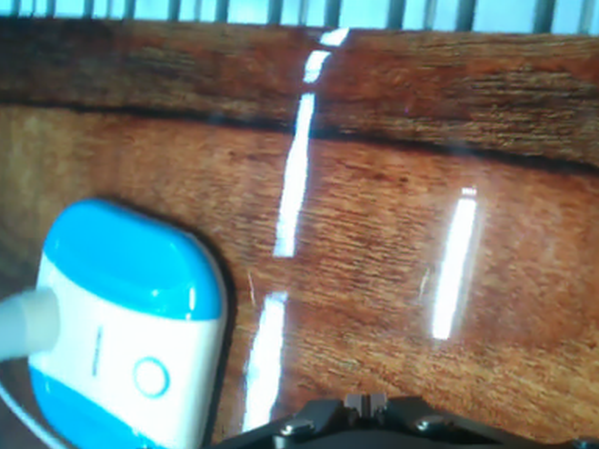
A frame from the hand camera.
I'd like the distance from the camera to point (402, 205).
Roughly 14.7 in

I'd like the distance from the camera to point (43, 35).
Roughly 20.9 in

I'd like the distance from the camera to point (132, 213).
Roughly 18.8 in

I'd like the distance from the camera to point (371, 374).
Roughly 15.5 in

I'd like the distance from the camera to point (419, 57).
Roughly 14.2 in

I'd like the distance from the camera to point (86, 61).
Roughly 19.9 in

